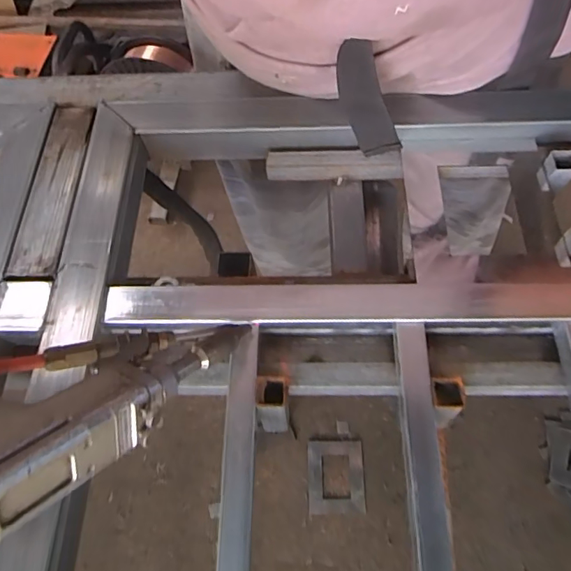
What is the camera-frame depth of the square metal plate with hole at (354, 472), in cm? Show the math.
Edge pixels: (336, 439), (336, 514)
Real span across the view ≈ 15.9 cm
Span in the image = 514 - 439 = 75 px
Focal length ≈ 490 px
Depth = focal length * real span / span in the image = 490 * 15.9 / 75 = 103.9 cm
